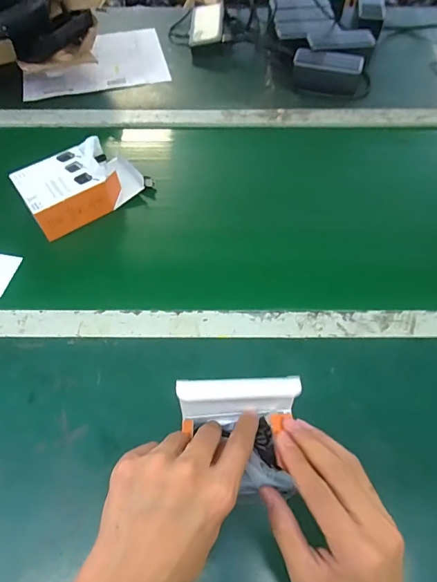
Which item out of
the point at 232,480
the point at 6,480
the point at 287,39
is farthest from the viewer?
the point at 287,39

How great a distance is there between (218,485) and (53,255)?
1.494ft

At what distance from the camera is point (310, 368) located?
492 millimetres

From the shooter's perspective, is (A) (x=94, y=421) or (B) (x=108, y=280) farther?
(B) (x=108, y=280)

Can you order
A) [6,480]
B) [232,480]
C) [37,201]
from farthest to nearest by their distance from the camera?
[37,201]
[6,480]
[232,480]

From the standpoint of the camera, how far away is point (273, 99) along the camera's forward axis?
2.608 ft

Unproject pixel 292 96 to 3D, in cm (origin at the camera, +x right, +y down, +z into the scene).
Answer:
(14.7, -38.4, 78.9)

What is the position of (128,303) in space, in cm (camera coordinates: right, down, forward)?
(-13.7, 1.8, 60.8)

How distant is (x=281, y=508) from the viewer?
301 mm

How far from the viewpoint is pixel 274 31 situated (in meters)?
0.85

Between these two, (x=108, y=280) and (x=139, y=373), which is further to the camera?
(x=108, y=280)

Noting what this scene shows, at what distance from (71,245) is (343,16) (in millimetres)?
803

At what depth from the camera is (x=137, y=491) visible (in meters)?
0.26

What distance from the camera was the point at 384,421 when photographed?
46.5 centimetres

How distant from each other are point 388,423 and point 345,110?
0.58m

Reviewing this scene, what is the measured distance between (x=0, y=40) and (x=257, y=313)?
0.63 metres

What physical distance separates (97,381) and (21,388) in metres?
0.09

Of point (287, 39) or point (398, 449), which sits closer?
point (398, 449)

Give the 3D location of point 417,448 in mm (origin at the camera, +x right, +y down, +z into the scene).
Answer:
(224, 178, 451)

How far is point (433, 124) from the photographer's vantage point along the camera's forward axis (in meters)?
0.74

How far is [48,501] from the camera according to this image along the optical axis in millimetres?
420

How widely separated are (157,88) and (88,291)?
0.46 m

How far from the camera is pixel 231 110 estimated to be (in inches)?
29.79
